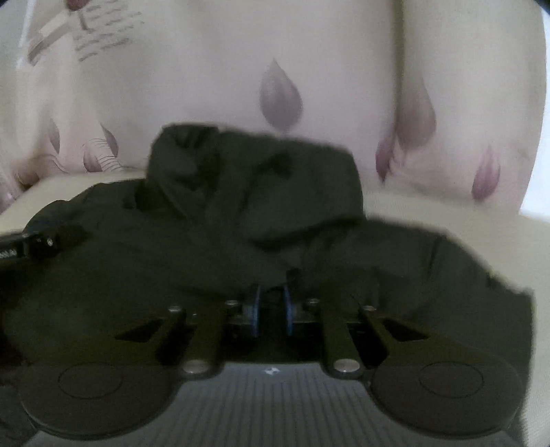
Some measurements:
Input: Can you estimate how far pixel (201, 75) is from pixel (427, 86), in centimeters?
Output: 26.9 centimeters.
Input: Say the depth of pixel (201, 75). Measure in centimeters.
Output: 27.5 centimeters.
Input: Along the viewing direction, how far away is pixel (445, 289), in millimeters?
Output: 154 millimeters.
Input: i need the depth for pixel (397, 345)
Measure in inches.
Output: 2.4 inches.
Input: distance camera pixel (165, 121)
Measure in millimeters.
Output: 324 millimeters.
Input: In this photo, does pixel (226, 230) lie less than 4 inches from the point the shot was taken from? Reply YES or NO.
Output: NO.
